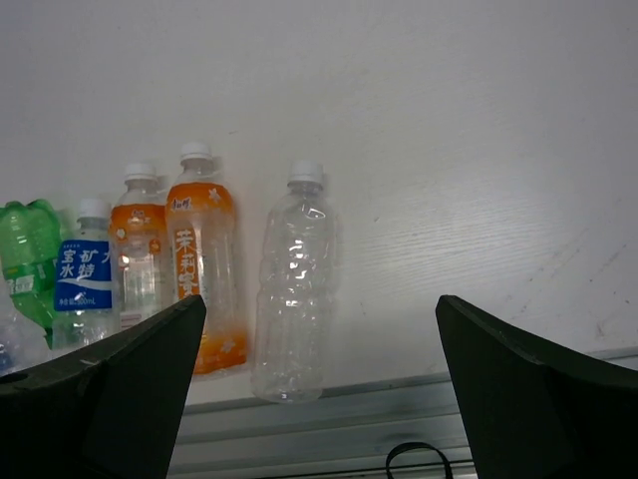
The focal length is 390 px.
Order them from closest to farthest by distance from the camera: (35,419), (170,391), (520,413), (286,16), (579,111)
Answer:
1. (35,419)
2. (520,413)
3. (170,391)
4. (579,111)
5. (286,16)

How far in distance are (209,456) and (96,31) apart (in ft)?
1.66

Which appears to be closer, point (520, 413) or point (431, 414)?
point (520, 413)

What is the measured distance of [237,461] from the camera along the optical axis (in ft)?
1.24

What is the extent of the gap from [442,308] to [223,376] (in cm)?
30.3

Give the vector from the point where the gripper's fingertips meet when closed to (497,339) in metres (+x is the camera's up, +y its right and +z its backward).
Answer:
(-0.001, 0.045, 0.051)

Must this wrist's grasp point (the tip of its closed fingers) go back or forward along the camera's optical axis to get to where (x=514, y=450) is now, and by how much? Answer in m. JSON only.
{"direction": "back", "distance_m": 0.059}

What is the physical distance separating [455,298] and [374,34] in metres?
0.34

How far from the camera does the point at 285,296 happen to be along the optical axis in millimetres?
382

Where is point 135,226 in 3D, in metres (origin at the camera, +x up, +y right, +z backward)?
(0.015, -0.174, -0.359)

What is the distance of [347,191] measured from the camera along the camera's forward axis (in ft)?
1.25

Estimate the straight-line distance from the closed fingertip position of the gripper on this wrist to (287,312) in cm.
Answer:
23.7

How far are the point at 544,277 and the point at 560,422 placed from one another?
30.0 cm

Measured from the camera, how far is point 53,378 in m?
0.07

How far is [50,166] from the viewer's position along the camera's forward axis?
0.47 meters

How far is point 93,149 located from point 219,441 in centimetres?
35.6

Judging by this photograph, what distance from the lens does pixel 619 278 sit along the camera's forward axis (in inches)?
12.66

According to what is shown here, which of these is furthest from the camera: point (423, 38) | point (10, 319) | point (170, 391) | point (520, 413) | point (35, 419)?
point (10, 319)

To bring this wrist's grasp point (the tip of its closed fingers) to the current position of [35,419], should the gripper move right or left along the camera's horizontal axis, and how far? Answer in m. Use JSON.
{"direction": "left", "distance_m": 0.046}

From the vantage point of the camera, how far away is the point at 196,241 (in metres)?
0.34

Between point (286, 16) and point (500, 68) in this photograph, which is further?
point (286, 16)

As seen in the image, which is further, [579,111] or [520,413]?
[579,111]

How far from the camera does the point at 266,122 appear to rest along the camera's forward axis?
0.41 meters

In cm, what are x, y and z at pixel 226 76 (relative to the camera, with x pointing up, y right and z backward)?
(18.0, -10.6, -42.4)

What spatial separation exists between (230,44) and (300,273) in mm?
264

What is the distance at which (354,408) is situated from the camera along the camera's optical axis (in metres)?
0.36

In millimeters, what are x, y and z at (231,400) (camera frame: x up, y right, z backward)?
(-156, -91, -385)
